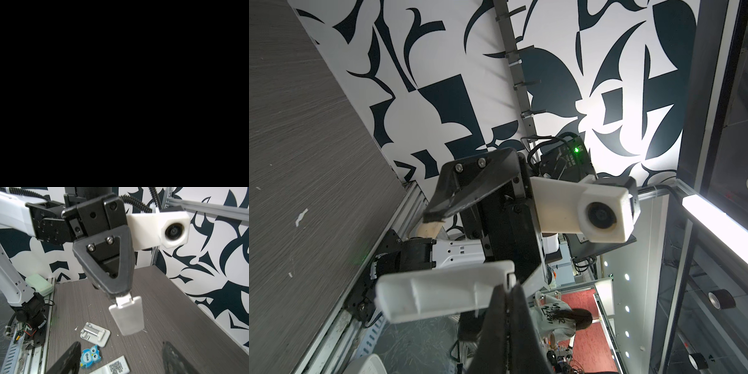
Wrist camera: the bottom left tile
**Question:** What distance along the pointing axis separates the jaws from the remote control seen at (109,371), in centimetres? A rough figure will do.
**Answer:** 15 cm

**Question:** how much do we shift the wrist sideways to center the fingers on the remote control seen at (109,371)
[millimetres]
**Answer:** 38 mm left

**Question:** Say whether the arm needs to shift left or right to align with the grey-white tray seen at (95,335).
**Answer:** Left

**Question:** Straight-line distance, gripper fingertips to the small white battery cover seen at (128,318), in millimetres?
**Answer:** 24 mm

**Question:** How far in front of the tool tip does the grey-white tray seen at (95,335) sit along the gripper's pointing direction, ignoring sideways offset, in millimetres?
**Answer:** 254 mm

